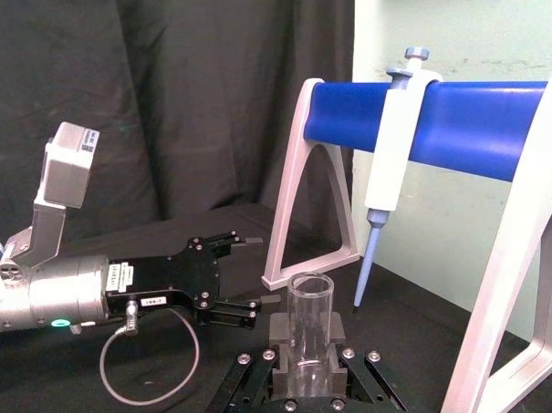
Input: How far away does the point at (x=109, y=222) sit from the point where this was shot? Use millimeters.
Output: I'd estimate 702 mm.
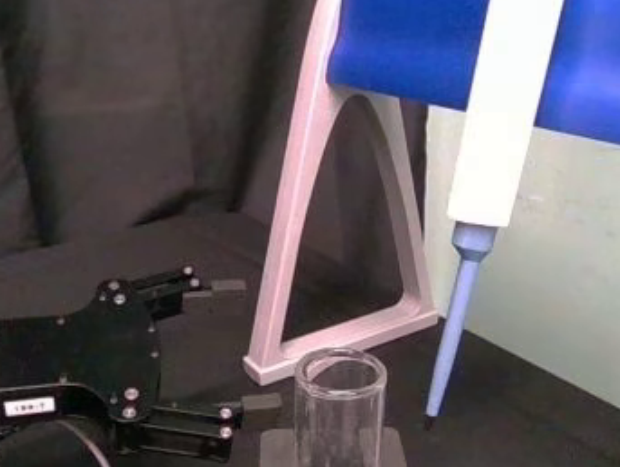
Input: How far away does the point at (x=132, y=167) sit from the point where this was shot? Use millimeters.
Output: I'd estimate 770 mm.
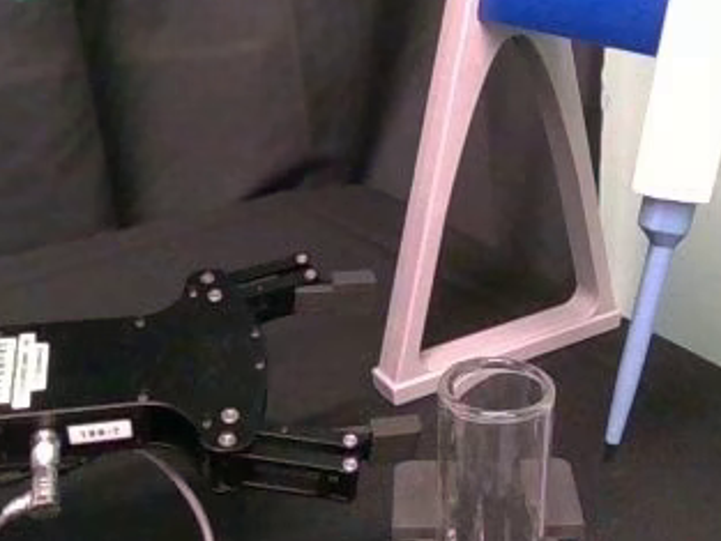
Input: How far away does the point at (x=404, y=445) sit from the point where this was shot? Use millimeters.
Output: I'd estimate 341 mm.
